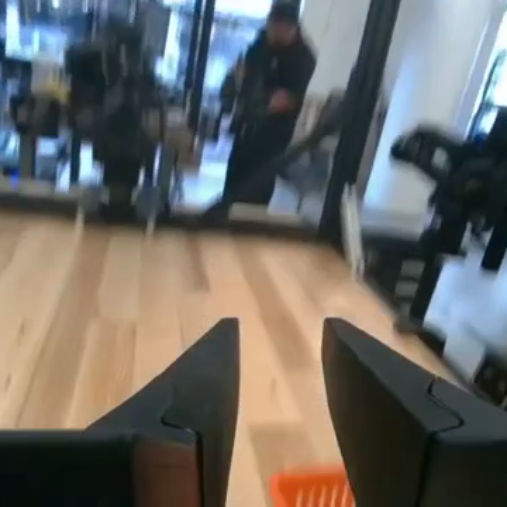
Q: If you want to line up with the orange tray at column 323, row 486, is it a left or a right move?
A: Hmm, right.
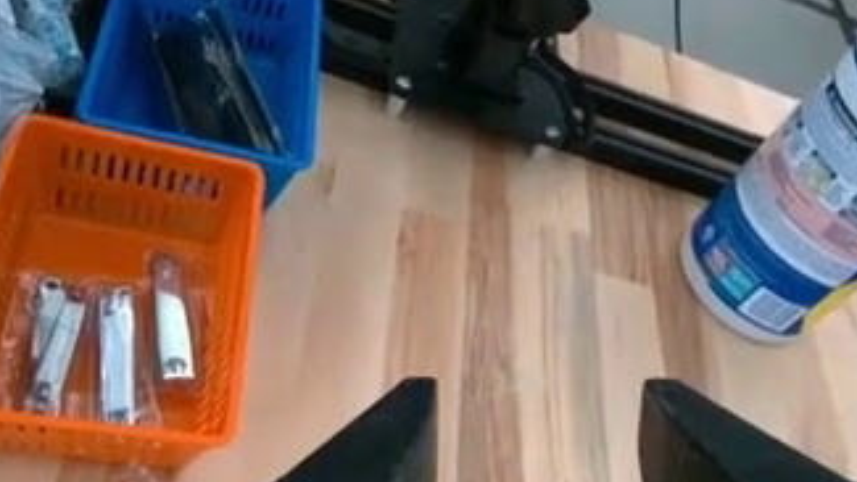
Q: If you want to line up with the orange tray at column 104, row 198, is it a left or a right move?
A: Hmm, left.
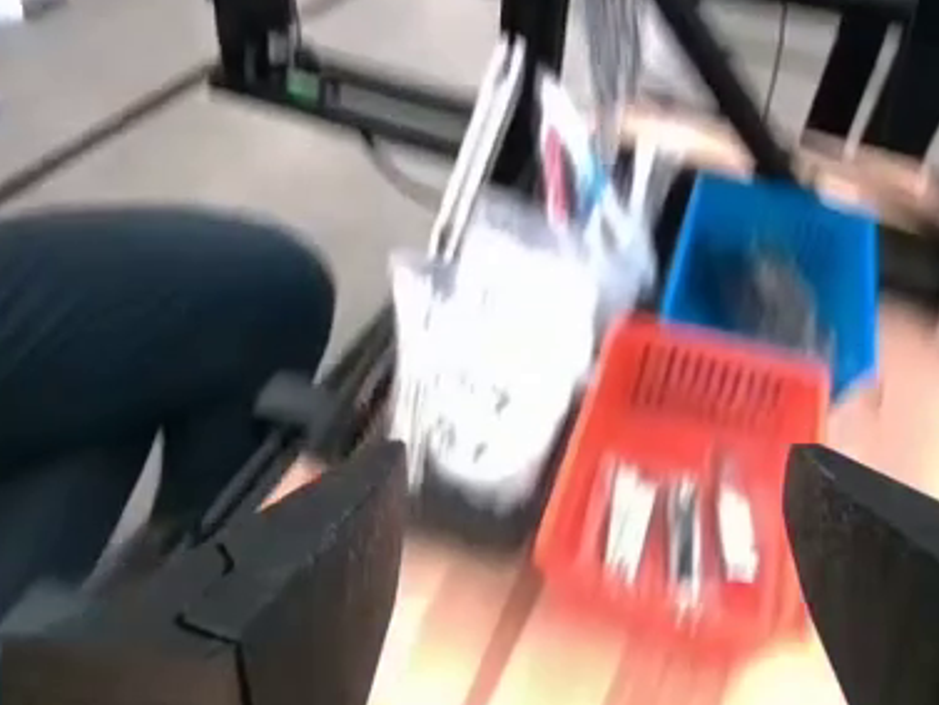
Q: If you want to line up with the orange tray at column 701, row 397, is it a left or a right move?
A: Hmm, right.
